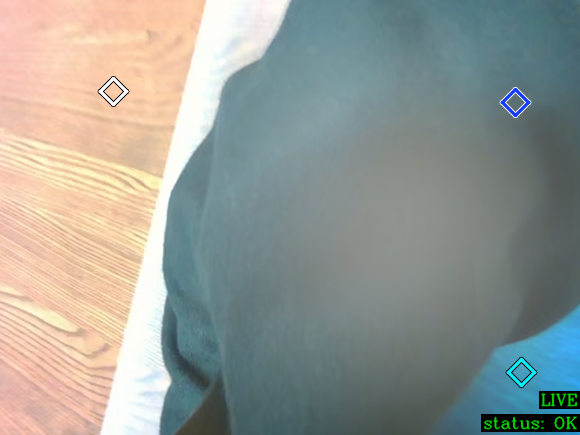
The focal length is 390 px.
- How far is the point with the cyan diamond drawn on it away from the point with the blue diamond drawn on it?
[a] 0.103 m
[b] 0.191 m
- [a] 0.103 m
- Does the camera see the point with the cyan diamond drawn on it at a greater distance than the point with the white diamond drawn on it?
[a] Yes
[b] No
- [b] No
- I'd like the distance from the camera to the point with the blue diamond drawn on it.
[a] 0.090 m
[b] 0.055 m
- [a] 0.090 m
